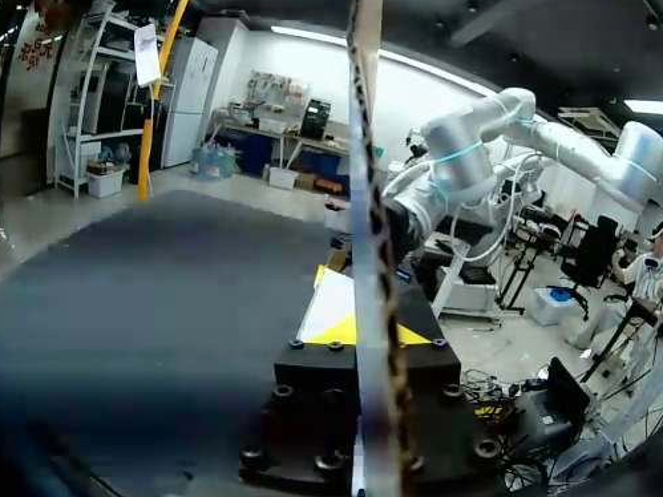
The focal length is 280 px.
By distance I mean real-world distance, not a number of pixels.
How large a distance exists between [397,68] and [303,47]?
1.738 metres

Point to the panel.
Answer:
(371, 168)

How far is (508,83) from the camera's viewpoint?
143.16 inches

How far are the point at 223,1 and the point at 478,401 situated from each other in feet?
20.006

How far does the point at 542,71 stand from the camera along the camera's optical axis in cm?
308.5

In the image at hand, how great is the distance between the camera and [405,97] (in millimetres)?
4222

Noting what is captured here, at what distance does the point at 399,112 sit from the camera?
4.317m

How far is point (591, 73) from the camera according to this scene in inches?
86.26

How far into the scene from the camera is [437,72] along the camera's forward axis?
3835 millimetres

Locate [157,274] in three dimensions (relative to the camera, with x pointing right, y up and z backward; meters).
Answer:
(-0.268, -0.047, -0.370)

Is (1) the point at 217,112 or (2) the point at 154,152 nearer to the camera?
(2) the point at 154,152

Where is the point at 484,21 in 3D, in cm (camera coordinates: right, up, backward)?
(178.4, 273.6, -218.9)

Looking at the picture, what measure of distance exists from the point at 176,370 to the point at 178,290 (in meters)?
0.143

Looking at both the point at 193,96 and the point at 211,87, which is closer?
the point at 193,96

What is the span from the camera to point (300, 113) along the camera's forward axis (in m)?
4.403

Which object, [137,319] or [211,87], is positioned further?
[211,87]

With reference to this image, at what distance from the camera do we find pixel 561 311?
5.990ft

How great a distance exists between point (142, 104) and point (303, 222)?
133.48 inches
